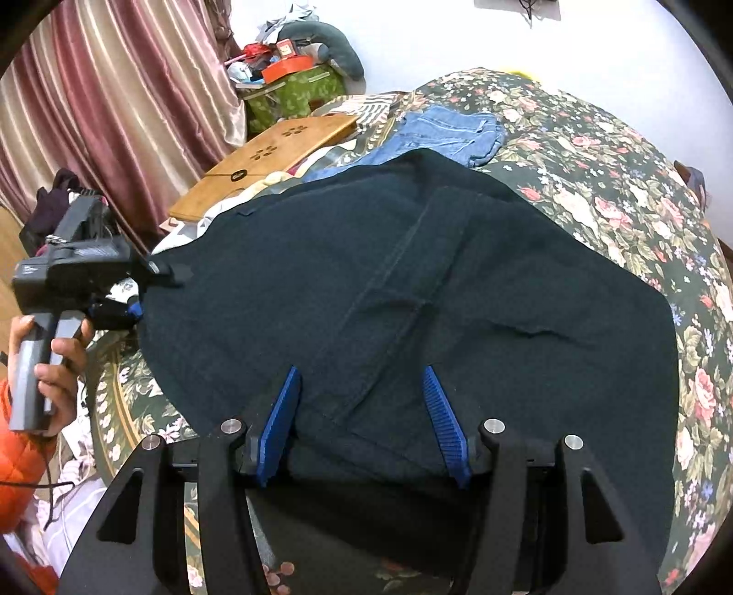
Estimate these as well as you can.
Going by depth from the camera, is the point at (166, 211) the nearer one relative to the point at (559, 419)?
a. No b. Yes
a
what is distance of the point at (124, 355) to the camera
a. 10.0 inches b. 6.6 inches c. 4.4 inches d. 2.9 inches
b
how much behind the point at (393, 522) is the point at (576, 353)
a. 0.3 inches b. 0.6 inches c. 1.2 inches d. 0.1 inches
c
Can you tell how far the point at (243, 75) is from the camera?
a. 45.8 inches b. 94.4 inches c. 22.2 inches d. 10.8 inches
a
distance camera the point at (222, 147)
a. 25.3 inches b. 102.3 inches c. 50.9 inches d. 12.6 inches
c
